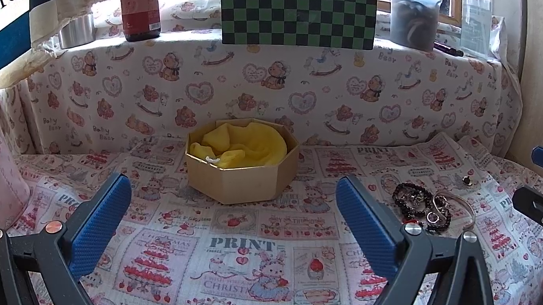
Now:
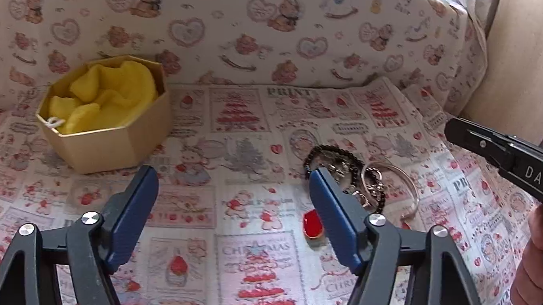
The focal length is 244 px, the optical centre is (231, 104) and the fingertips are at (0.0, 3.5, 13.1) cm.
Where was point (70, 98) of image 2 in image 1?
[206, 146]
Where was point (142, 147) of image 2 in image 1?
[280, 185]
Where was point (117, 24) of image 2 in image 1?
[247, 92]
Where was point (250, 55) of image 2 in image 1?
[347, 121]
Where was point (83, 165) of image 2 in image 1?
[230, 197]
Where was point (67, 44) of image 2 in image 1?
[198, 103]
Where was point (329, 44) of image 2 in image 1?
[402, 109]
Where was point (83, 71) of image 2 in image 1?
[213, 127]
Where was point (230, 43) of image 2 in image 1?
[333, 112]
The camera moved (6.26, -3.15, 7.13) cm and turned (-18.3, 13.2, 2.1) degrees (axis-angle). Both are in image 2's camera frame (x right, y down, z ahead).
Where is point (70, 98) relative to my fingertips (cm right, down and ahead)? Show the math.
Same point in image 1: (206, 146)
Lens distortion: too large to triangulate
Estimated depth ~ 19.7 cm
Right of the camera ~ -15.5 cm
Down from the camera ~ -0.6 cm
From the fingertips = (right, down, depth) - fingertips = (-15.5, -0.6, 19.7) - (0.0, 3.5, 13.1) = (-15.5, -4.1, 6.6) cm
Between the fingers? no
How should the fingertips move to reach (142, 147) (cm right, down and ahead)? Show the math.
Same point in image 1: (280, 185)
Lens distortion: too large to triangulate
Estimated depth ~ 17.6 cm
Right of the camera ~ -6.8 cm
Down from the camera ~ 3.2 cm
From the fingertips = (right, down, depth) - fingertips = (-6.8, 3.2, 17.6) - (0.0, 3.5, 13.1) = (-6.8, -0.3, 4.5) cm
Between the fingers? no
